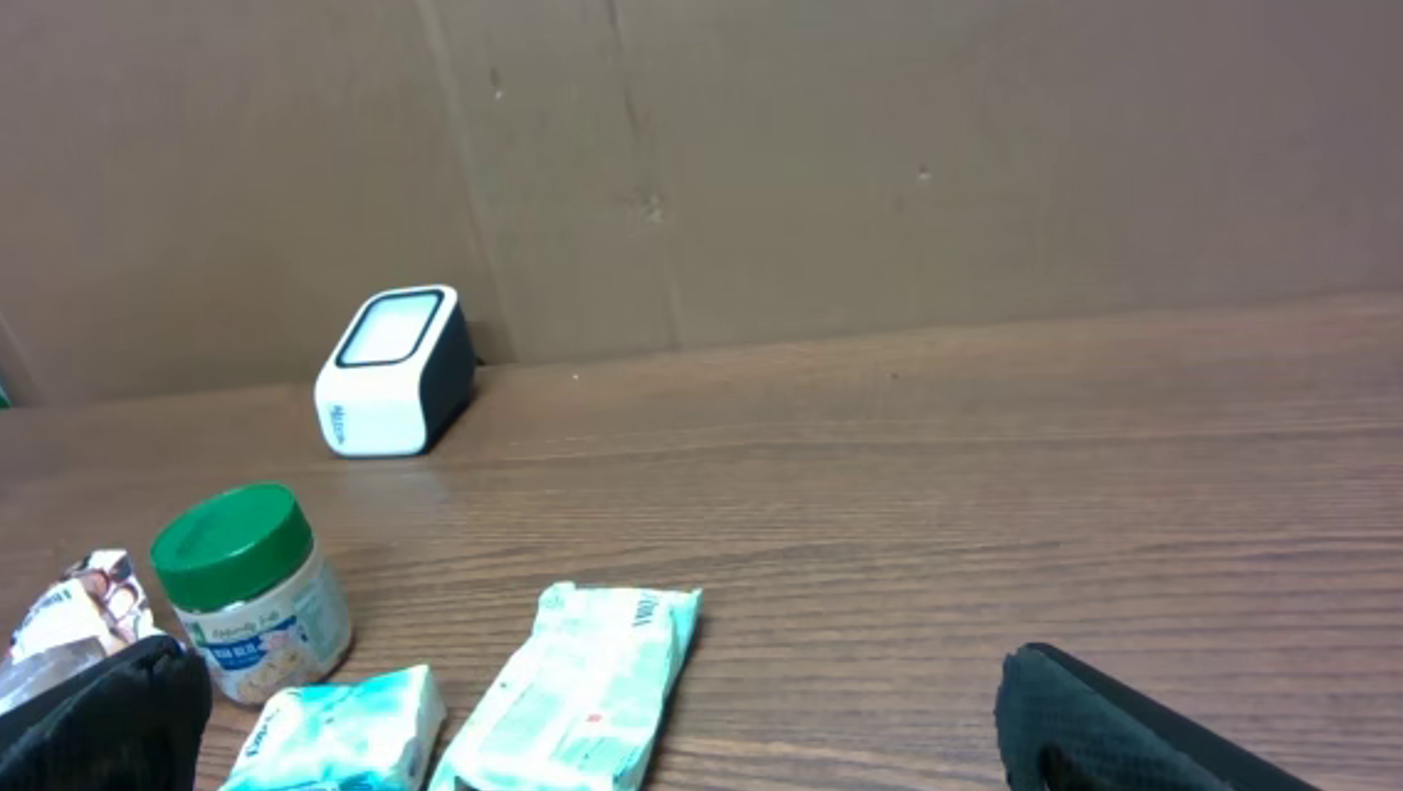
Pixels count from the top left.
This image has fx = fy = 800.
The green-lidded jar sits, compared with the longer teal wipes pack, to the left in the photo.
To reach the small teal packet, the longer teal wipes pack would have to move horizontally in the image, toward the left.
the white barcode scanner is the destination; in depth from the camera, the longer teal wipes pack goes farther
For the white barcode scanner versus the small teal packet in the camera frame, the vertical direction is up.
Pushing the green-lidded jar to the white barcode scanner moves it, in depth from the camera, farther
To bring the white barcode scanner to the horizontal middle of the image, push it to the right.
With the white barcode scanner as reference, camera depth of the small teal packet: closer.
